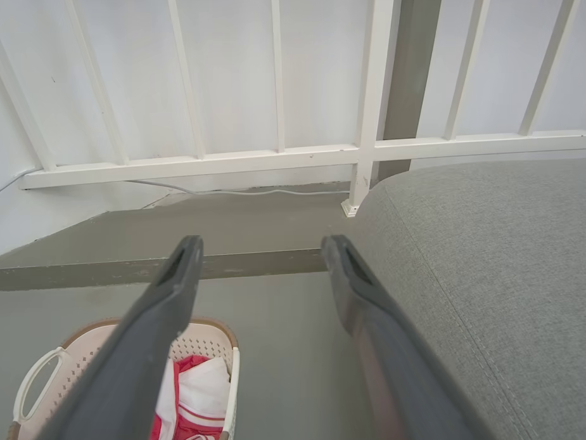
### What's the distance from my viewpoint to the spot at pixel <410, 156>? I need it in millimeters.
Along the camera's viewing axis, the spot at pixel <410, 156> is 802 mm out.

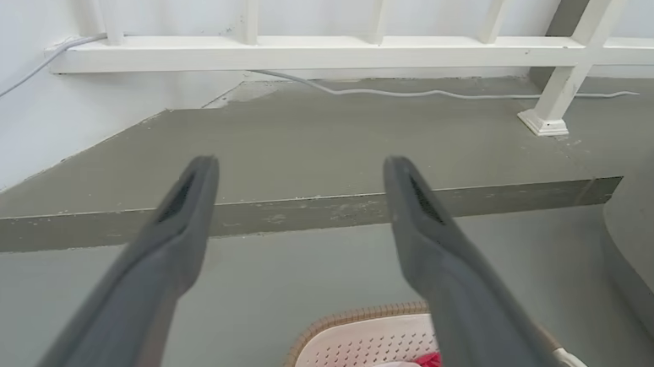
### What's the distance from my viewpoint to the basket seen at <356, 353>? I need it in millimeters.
Along the camera's viewing axis, the basket seen at <356, 353> is 485 mm out.

